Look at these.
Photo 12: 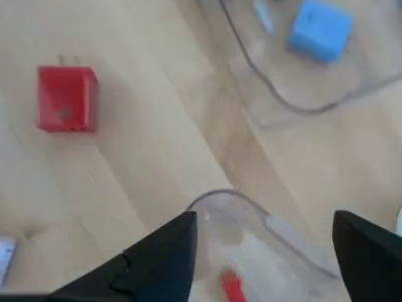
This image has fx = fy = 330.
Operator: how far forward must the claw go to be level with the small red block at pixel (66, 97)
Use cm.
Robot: 20.1
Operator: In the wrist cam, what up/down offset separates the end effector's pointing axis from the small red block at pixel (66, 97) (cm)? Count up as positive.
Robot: +1.3
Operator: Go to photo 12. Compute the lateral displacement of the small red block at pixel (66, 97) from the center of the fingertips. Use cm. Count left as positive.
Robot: +16.5
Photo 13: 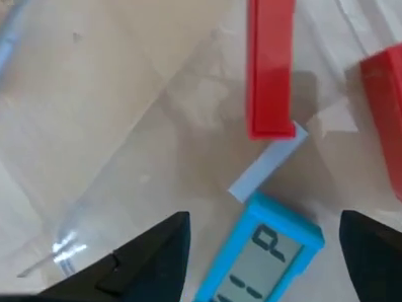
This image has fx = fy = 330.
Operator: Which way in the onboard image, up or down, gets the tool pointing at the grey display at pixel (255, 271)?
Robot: down
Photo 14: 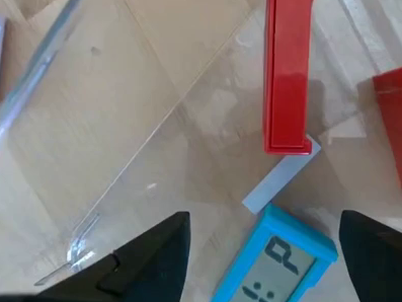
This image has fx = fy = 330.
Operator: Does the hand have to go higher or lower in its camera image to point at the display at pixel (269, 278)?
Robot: down
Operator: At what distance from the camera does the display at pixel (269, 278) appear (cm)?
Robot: 14.1
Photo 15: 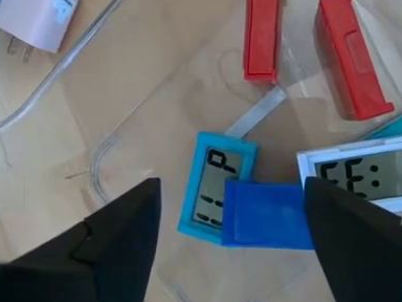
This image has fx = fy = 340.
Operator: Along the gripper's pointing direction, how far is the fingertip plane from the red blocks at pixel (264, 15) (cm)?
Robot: 8.0
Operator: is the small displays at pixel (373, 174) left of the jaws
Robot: No
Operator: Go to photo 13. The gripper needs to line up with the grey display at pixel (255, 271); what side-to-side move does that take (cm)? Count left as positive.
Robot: +0.3
